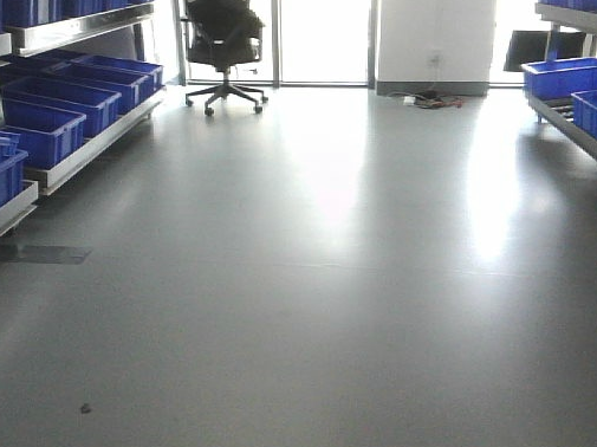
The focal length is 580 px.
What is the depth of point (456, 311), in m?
1.785
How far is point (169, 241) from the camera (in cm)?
231.4
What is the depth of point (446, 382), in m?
1.476
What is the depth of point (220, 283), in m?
1.967
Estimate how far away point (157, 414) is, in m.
1.389
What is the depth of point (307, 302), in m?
1.860
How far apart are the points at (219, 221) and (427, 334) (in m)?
1.125
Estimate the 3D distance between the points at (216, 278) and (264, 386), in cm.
60.4
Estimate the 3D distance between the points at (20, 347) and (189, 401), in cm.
55.0
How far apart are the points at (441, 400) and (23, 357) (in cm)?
111.4
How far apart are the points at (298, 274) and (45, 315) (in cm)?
81.6
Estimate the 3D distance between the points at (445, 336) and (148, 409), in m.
0.832
